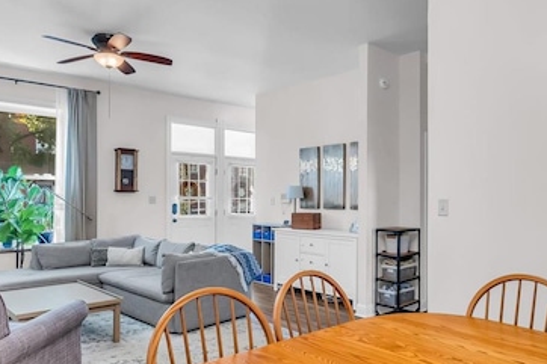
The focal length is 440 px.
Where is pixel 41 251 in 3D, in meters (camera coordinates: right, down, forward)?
(-2.57, 0.78, 5.24)

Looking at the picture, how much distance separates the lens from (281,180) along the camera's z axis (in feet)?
21.0

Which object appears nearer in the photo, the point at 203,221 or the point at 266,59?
the point at 266,59

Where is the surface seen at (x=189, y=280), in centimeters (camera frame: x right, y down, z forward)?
(-70, 85, 389)

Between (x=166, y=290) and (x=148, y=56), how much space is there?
81.4 inches

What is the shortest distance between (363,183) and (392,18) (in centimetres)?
158

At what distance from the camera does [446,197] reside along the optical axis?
2.62m

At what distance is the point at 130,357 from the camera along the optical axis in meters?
3.39

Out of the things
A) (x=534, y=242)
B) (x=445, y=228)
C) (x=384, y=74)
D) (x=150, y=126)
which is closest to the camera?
(x=534, y=242)

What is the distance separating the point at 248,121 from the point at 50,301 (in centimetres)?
484

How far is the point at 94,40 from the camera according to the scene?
4.17 meters

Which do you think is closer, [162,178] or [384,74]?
[384,74]

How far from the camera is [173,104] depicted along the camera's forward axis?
23.0 ft

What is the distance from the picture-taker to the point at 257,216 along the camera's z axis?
678 centimetres

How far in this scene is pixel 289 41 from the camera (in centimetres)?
448

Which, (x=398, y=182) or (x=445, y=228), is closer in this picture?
(x=445, y=228)

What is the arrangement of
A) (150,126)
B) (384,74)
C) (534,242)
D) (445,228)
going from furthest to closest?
(150,126) → (384,74) → (445,228) → (534,242)

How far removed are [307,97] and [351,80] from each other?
763mm

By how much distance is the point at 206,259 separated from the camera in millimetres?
4031

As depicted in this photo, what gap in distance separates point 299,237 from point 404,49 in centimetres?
249

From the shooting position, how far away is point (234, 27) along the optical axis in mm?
4201

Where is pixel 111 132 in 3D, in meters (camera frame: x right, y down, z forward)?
(-2.23, -0.69, 6.45)

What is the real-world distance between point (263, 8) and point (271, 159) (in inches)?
120
